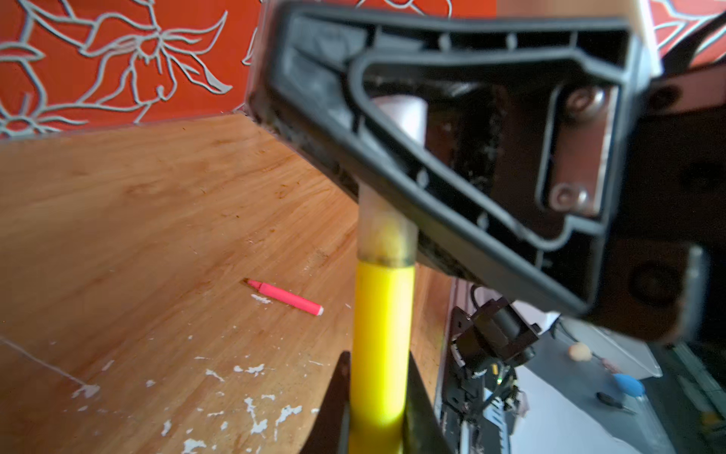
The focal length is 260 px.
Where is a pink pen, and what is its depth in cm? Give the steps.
Location: (266, 289)
Edges: (244, 280), (322, 312)
Apparent span = sqrt((322 - 244)^2 + (312 - 280)^2) = 84 px
True span: about 12.3 cm
Depth = focal length * true span / apparent span = 260 * 12.3 / 84 = 38.1 cm
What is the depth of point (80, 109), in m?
0.441
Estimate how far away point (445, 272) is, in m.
0.079
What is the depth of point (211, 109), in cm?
66.8
